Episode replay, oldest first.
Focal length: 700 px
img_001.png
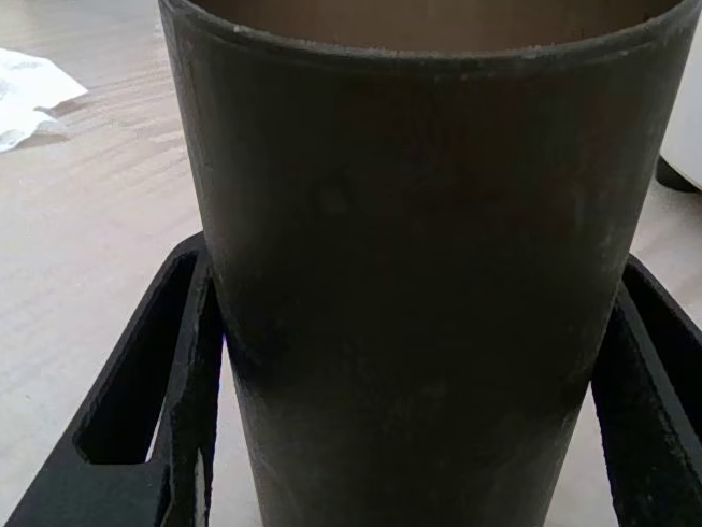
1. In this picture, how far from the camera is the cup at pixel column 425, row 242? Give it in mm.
69 mm from the camera.
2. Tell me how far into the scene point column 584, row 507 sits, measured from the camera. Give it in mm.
Estimated at 173 mm.
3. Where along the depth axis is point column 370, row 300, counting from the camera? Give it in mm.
75 mm, roughly.
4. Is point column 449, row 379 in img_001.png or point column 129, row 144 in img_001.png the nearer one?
Point column 449, row 379 in img_001.png is closer.
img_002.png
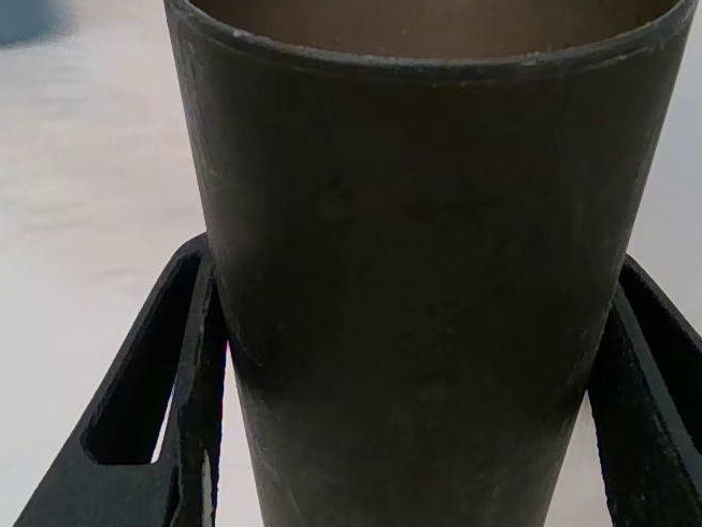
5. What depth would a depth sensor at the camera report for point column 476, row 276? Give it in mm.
Depth: 72 mm.
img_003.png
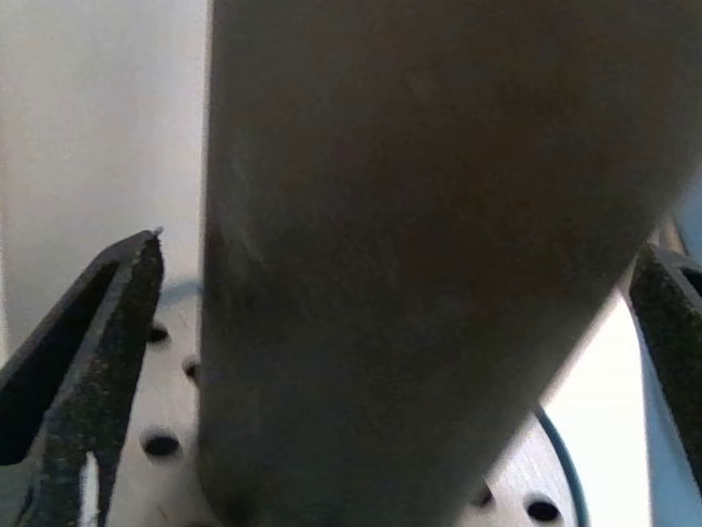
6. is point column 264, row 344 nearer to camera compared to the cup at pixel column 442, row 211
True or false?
False
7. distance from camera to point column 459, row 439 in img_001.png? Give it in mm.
Estimated at 88 mm.
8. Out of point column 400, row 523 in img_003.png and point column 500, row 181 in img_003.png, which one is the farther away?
Point column 400, row 523 in img_003.png is the farther one.
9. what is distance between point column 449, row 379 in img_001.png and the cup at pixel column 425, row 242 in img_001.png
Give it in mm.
The distance is about 20 mm.
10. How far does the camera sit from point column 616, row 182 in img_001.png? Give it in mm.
About 72 mm.
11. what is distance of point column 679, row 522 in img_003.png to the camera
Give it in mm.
Around 803 mm.
